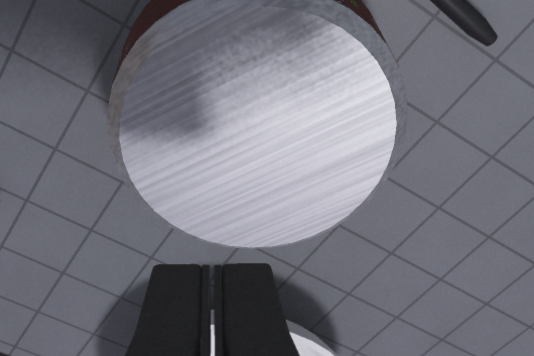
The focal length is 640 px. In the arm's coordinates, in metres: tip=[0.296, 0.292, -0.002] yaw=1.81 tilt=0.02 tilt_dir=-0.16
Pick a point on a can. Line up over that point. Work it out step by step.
Can: pixel (255, 107)
Spot straight below the gripper: (213, 147)
Offset right in the picture ≈ 0.011 m
Offset up in the picture ≈ 0.013 m
Picture right, in the arm's axes = (cos(yaw), sin(yaw)) = (cos(1.81), sin(1.81)) = (-0.237, 0.972)
Picture up, in the arm's axes = (-sin(yaw), cos(yaw)) = (-0.972, -0.237)
Move = offset right × picture right + offset up × picture up = 0.011 × (-0.237, 0.972) + 0.013 × (-0.972, -0.237) = (-0.015, 0.008) m
Goal = tip + move = (0.296, 0.292) + (-0.015, 0.008) = (0.281, 0.300) m
Distance to move = √((-0.015)² + 0.008²) = 0.017 m
Lined up already (within 0.02 m)? 0.017 < 0.02, so yes
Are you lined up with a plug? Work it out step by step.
Plug: pixel (454, 6)
Spot straight below the gripper: (213, 147)
Offset right in the picture ≈ 0.069 m
Offset up in the picture ≈ 0.030 m
Picture right, in the arm's axes = (cos(yaw), sin(yaw)) = (cos(1.81), sin(1.81)) = (-0.237, 0.972)
Picture up, in the arm's axes = (-sin(yaw), cos(yaw)) = (-0.972, -0.237)
Move = offset right × picture right + offset up × picture up = 0.069 × (-0.237, 0.972) + 0.030 × (-0.972, -0.237) = (-0.046, 0.060) m
Goal = tip + move = (0.296, 0.292) + (-0.046, 0.060) = (0.250, 0.352) m
Distance to move = √((-0.046)² + 0.060²) = 0.076 m
Lined up (within 0.02 m)? 0.076 ≥ 0.02, so no
